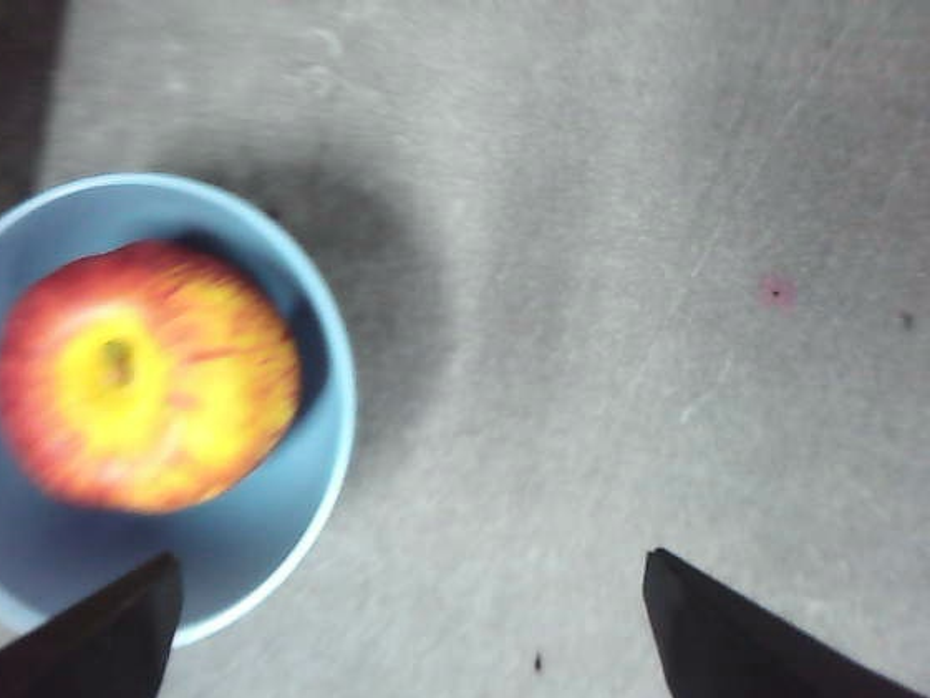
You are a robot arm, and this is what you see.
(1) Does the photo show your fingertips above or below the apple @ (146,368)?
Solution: Below.
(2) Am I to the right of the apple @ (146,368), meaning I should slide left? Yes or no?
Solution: Yes.
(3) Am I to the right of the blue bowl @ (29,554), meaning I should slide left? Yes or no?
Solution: Yes.
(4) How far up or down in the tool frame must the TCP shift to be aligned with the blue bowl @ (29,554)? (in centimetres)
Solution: Down by 4.3 centimetres.
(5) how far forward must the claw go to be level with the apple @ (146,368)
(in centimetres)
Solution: 6.9 centimetres.
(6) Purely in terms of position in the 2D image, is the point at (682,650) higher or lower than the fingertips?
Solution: Lower.
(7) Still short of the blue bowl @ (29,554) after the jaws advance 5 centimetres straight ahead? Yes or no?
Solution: Yes.
